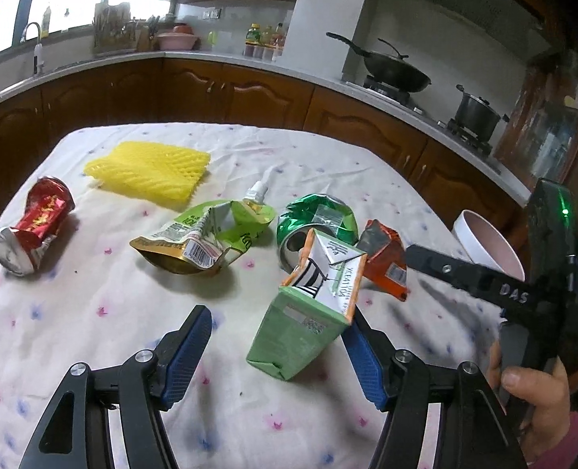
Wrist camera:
1. Which is farther out, point [157, 140] or point [323, 204]?
Point [157, 140] is further.
2. Depth of point [436, 236] from the viewer in mm? Roughly is fine.
Somewhere near 339 mm.
3. I'd like the distance from the camera to point [229, 112]. (in mm) Roughly is fine.
Approximately 1031 mm.
